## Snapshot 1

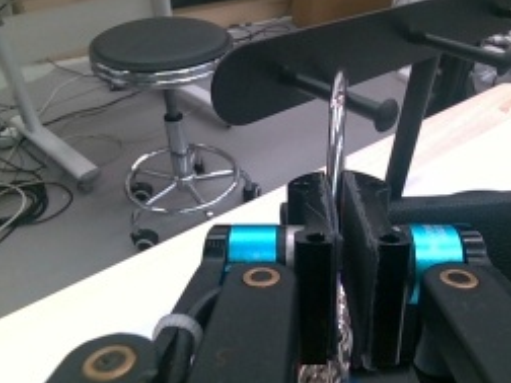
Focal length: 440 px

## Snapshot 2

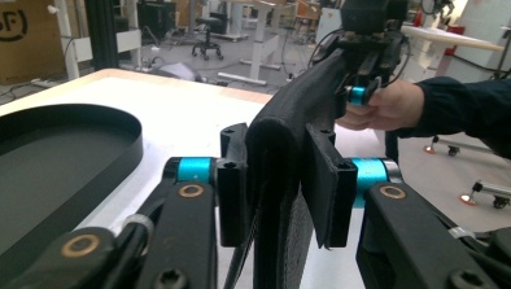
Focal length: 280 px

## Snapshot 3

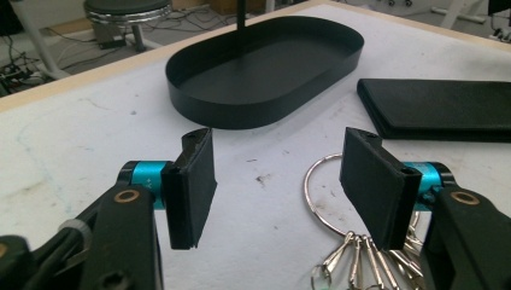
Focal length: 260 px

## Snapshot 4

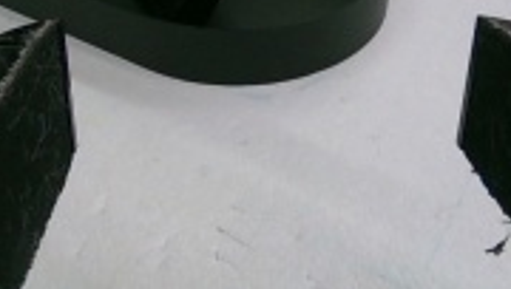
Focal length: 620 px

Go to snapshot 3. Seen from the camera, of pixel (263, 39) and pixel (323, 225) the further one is pixel (263, 39).
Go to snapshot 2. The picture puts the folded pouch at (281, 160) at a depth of 0.1m.
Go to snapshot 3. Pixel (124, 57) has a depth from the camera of 1.7m.
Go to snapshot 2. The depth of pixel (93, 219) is 0.2m.
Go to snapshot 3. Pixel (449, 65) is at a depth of 0.4m.
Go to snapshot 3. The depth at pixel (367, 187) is 0.1m.
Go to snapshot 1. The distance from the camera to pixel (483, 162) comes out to 0.4m.
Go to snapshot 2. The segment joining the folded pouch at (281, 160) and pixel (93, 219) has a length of 0.2m.
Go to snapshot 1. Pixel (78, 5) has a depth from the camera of 1.5m.
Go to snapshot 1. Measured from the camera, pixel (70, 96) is 1.9m away.
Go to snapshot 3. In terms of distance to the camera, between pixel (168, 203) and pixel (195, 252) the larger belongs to pixel (195, 252).
